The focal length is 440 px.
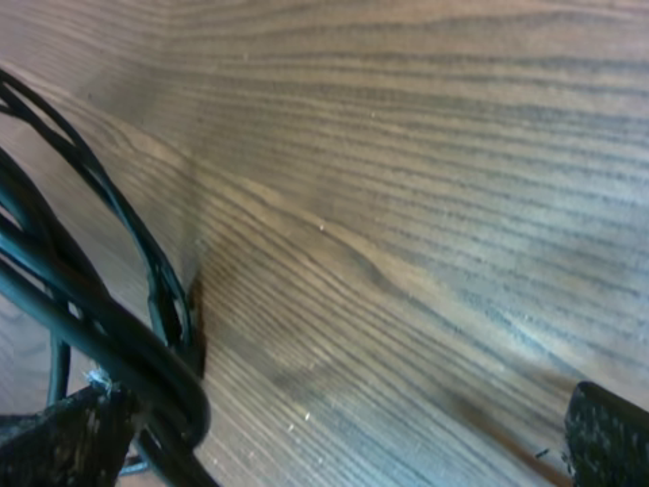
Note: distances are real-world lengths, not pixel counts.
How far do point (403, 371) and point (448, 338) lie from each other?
0.93 inches

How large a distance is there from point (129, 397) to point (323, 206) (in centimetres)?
13.3

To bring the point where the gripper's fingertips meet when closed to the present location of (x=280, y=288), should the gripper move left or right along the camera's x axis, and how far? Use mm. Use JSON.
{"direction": "left", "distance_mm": 28}

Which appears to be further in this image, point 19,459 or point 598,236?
point 598,236

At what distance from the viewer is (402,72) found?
200 mm

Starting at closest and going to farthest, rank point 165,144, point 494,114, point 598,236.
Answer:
point 598,236
point 494,114
point 165,144

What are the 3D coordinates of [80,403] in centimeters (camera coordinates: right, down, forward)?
(-4.3, 2.8, 8.0)

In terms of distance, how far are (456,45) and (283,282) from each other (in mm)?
135

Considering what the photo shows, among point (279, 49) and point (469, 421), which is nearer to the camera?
point (469, 421)

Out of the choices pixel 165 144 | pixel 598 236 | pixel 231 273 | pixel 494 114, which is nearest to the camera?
pixel 598 236

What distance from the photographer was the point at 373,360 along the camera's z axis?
0.188 meters

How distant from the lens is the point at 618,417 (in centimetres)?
7.5

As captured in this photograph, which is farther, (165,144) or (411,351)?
(165,144)

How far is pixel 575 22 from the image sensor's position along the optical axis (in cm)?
16.3

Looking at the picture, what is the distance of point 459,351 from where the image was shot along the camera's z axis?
0.559 feet

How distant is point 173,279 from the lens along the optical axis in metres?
0.251

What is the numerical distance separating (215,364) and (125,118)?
181 millimetres

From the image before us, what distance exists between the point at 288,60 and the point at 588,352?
198 mm

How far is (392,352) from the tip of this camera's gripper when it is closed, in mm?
93

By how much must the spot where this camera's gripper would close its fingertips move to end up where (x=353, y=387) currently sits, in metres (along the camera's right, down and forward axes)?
(0.006, 0.029, 0.097)

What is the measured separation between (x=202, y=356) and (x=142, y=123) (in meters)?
0.157

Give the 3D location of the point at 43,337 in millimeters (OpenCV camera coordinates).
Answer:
(-195, 65, 318)

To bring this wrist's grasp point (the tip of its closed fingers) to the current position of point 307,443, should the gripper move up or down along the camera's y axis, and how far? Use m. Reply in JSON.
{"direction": "down", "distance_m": 0.056}

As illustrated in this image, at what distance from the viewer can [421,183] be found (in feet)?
0.616

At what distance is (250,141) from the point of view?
242 millimetres

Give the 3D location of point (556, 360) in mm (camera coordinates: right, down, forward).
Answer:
(84, 42, 152)

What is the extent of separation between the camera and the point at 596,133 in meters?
0.154
